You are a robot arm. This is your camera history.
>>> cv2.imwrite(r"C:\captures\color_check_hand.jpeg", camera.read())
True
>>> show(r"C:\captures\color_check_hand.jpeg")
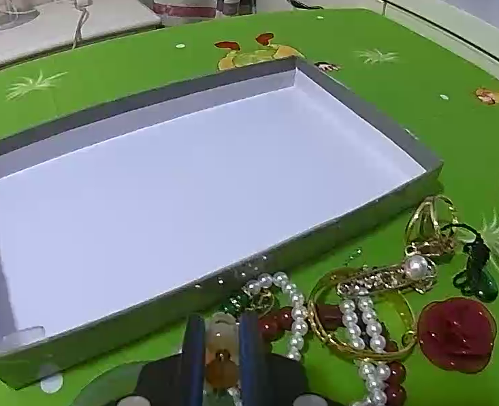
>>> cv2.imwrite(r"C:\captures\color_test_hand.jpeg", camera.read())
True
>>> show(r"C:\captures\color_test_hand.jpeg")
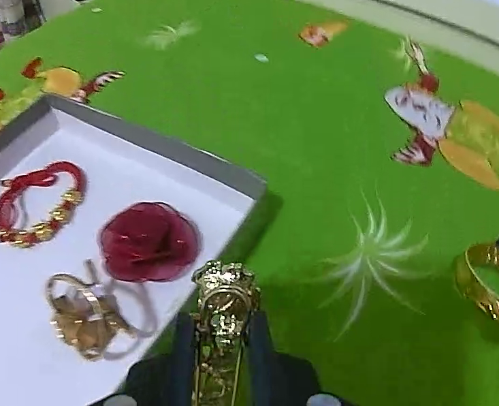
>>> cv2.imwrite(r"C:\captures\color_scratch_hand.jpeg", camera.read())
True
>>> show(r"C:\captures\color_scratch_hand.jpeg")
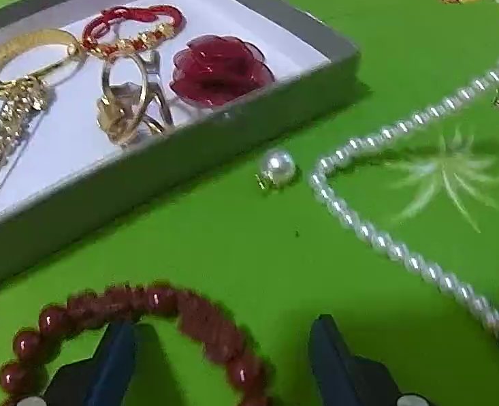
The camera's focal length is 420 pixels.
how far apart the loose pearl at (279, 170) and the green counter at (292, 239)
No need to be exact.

0.03 m

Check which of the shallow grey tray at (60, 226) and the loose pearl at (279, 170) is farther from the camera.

the loose pearl

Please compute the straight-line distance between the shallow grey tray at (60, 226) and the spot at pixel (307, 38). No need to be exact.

0.15 m

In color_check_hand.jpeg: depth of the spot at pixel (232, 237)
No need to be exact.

0.25 m

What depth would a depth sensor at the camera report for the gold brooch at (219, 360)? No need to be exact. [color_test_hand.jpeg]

0.12 m

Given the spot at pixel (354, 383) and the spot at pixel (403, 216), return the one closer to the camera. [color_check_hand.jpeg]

the spot at pixel (354, 383)

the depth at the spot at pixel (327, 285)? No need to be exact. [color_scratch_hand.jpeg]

0.14 m

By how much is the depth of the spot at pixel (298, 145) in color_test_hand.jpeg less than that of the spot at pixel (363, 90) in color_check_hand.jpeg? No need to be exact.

0.13 m

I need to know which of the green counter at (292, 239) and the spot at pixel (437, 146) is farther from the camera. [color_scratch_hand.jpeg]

the spot at pixel (437, 146)

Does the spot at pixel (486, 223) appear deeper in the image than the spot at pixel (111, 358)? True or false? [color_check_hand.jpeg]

true

